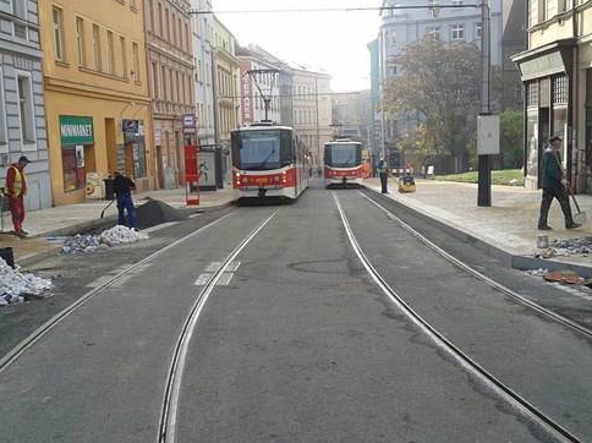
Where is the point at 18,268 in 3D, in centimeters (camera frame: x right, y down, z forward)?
(-422, 72, 1163)

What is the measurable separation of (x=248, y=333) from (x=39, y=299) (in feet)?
11.9

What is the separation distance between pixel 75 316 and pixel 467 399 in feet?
16.1

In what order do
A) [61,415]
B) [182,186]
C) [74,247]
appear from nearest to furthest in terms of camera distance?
1. [61,415]
2. [74,247]
3. [182,186]

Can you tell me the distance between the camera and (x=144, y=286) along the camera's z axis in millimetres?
10594

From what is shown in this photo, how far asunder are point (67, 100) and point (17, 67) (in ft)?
15.9

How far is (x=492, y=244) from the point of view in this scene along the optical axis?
1361 centimetres

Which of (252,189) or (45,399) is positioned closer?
(45,399)

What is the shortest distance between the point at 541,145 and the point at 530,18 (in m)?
4.78

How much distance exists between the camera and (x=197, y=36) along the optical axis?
59.3 metres

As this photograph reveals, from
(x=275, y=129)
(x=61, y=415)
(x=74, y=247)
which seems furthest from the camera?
(x=275, y=129)

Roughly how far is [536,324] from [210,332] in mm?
3359

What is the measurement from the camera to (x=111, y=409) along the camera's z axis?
5.45m

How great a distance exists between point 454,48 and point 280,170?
34.3 meters

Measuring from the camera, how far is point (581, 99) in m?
23.4

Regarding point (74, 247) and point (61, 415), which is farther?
point (74, 247)

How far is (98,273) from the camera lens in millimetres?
12126

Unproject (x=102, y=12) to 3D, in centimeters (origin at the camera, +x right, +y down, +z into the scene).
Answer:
(-845, -910, 3333)

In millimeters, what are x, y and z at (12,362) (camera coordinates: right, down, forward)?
(-2511, 1253, 6780)

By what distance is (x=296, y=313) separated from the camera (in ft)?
27.8

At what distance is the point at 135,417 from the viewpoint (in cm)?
526

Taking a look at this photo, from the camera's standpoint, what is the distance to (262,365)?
6.44 metres

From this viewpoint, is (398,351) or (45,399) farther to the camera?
(398,351)
